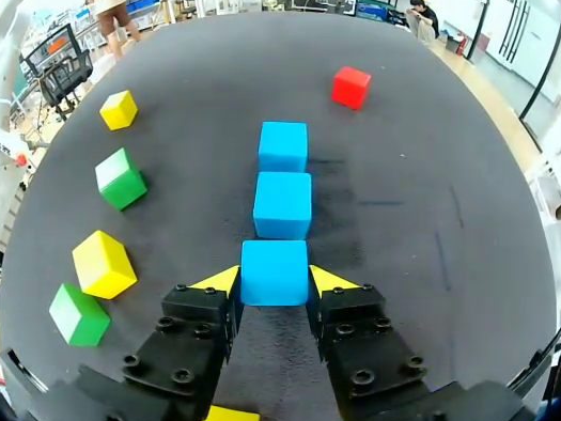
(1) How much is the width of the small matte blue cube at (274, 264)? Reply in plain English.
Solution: A gripper closing on the small matte blue cube at (274, 264) needs an opening of about 1.1 inches.
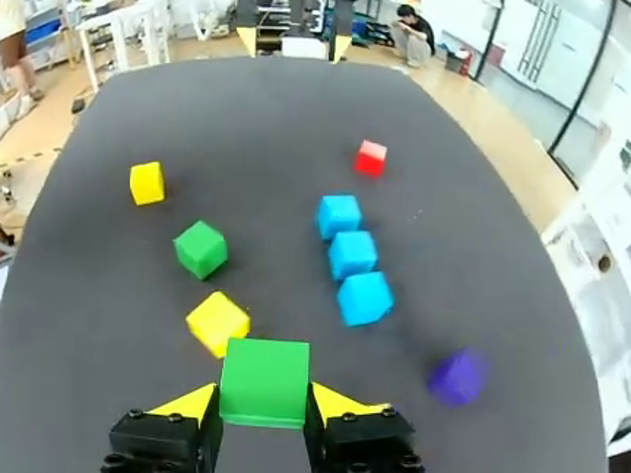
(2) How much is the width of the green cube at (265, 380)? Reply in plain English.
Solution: A gripper closing on the green cube at (265, 380) needs an opening of about 1.2 inches.
